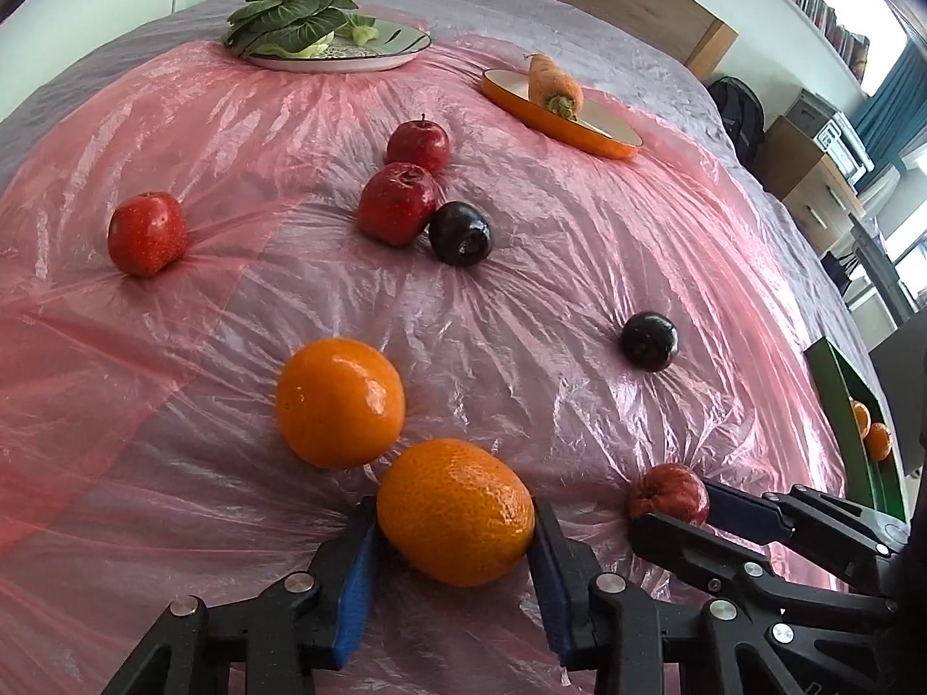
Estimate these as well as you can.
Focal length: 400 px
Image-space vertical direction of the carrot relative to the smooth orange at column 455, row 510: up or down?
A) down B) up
B
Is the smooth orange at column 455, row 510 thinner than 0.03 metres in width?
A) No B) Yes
A
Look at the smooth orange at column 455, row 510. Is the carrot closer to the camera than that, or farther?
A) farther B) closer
A
